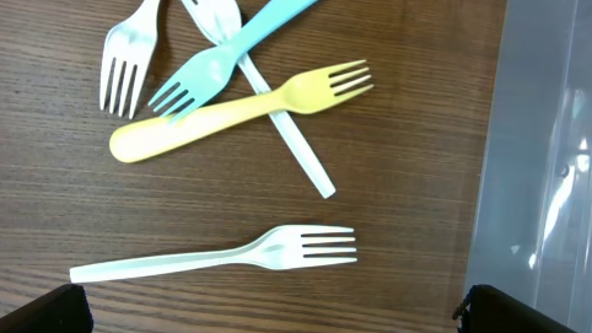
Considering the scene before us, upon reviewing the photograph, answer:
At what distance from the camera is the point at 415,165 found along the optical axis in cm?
25.8

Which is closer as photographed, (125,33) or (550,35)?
(125,33)

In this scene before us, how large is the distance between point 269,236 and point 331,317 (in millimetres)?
64

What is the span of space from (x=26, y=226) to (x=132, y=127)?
0.276 ft

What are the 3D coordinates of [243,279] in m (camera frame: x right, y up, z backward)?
(-0.032, -0.068, -0.241)

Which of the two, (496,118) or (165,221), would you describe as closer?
(165,221)

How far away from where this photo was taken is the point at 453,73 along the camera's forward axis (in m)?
0.264

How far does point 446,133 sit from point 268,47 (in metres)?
0.127

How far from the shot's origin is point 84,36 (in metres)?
0.232

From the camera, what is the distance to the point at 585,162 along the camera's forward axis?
0.895 feet

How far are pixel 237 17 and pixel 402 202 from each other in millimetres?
151

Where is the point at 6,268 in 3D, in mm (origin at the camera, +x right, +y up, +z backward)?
(-168, -59, -223)

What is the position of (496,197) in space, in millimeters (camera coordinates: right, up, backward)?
(131, -20, -265)

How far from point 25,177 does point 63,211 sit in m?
0.030

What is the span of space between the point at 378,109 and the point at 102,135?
17.0 cm

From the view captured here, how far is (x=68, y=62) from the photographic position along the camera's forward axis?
0.756ft

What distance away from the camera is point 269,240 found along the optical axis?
24.1cm

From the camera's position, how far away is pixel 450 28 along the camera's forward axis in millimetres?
264

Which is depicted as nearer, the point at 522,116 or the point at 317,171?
the point at 317,171

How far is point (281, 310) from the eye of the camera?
24.4 centimetres

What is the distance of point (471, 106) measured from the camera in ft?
0.868
